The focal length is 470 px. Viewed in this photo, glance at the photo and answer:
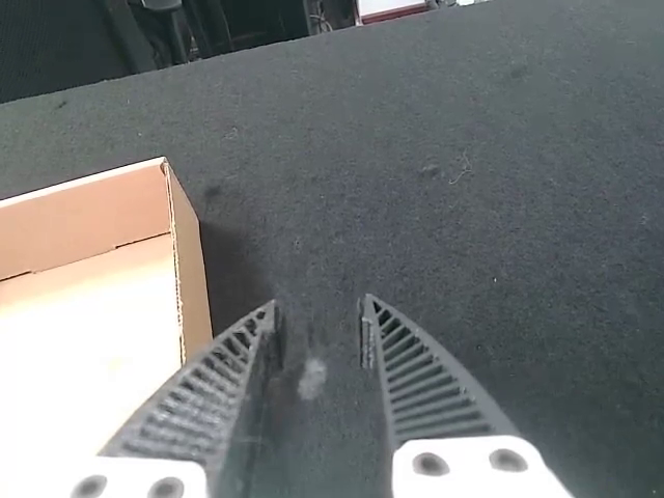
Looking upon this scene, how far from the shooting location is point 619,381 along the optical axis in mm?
188

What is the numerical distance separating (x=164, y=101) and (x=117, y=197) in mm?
143

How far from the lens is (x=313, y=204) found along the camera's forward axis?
26.6 centimetres

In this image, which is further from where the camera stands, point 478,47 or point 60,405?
point 478,47

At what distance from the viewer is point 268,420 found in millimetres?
200

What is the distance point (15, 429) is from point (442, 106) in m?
0.285

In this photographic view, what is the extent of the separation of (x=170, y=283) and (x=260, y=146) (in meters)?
0.108

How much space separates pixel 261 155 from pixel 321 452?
0.591 ft

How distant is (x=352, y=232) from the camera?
25.0cm

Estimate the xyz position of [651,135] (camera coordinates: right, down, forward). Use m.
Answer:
(0.176, -0.059, 0.256)

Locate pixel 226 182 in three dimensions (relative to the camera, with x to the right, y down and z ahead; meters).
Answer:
(-0.061, -0.038, 0.288)

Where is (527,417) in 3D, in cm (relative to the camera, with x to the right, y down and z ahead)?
(7.9, 6.8, 18.6)

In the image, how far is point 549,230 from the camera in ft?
0.762

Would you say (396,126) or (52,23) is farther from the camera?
(52,23)

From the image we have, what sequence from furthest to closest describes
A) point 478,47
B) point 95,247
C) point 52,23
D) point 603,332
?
1. point 52,23
2. point 478,47
3. point 95,247
4. point 603,332

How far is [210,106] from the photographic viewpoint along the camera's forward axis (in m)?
0.335

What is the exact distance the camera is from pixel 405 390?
10.2 cm

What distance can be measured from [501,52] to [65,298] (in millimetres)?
306

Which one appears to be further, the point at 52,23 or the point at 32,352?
the point at 52,23

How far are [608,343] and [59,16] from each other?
624mm

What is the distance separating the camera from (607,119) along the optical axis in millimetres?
267

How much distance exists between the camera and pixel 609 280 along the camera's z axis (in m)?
0.212

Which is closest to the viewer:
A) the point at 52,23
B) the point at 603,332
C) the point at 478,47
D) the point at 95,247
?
the point at 603,332
